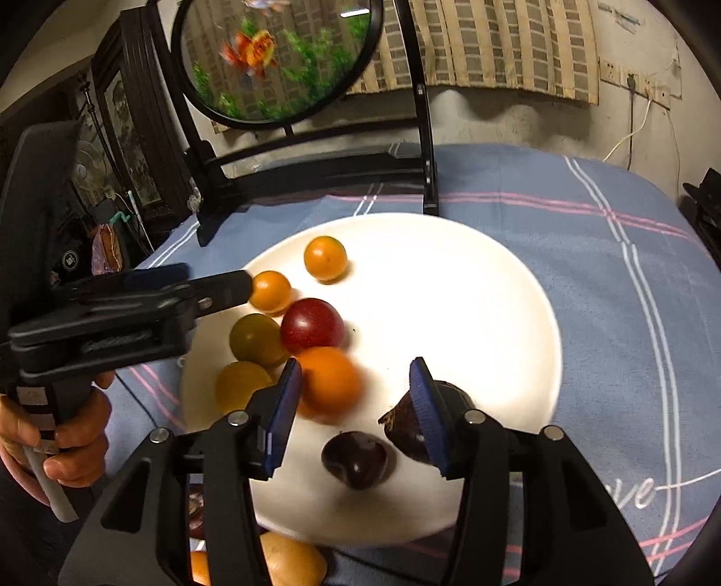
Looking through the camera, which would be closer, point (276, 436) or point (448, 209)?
point (276, 436)

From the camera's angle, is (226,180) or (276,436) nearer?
(276,436)

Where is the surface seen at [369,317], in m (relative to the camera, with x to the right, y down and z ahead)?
(0.009, 0.017, 0.205)

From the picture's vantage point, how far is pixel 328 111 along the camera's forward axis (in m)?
0.80

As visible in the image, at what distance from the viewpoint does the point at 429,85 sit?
68.0cm

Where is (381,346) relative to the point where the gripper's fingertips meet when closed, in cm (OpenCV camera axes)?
(1.6, -0.1, 5.5)

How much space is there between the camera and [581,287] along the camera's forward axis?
0.554ft

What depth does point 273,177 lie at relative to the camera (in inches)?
14.29

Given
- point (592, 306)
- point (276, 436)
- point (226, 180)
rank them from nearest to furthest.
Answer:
point (276, 436), point (592, 306), point (226, 180)

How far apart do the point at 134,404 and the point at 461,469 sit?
0.914 ft

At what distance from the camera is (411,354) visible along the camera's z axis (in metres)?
0.17

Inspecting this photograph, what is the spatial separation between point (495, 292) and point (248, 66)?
0.37 m

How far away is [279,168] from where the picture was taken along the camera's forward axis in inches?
13.84

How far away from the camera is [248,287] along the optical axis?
0.14 meters

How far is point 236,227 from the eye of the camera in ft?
1.20

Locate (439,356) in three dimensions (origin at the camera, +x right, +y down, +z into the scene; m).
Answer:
(0.053, 0.040, 0.168)

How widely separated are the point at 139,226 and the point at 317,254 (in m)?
1.88

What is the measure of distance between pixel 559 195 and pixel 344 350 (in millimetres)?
302

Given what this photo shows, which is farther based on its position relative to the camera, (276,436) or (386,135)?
(386,135)

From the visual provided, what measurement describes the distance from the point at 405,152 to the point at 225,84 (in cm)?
31.0

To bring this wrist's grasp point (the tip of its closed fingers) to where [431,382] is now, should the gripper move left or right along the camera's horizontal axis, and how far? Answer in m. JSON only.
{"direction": "right", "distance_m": 0.026}

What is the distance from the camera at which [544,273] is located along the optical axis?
19.0 cm

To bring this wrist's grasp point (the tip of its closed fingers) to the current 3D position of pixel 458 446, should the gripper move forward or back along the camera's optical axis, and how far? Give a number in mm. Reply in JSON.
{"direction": "back", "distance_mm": 62}

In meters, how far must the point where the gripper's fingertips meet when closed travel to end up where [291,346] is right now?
0.05

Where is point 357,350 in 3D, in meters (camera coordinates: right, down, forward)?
(0.000, 0.039, 0.187)

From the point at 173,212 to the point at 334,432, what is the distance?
153.4cm

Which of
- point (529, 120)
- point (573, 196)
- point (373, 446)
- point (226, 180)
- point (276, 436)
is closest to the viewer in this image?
point (276, 436)
